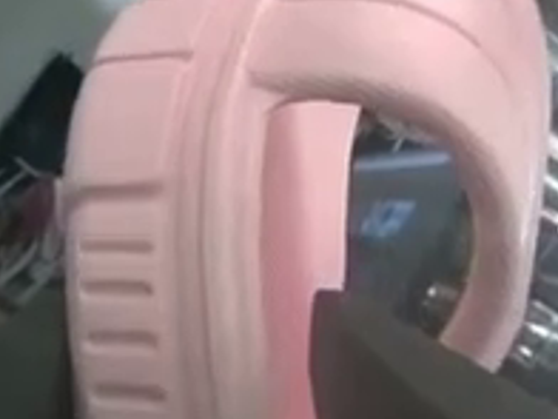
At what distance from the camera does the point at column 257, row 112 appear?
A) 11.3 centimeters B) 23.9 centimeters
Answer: A
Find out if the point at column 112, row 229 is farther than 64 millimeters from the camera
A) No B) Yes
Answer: B
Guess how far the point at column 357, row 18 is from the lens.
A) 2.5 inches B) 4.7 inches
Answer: B
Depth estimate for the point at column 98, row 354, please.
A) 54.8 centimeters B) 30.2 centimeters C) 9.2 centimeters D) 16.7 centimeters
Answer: C
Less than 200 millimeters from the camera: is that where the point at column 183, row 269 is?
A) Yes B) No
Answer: A
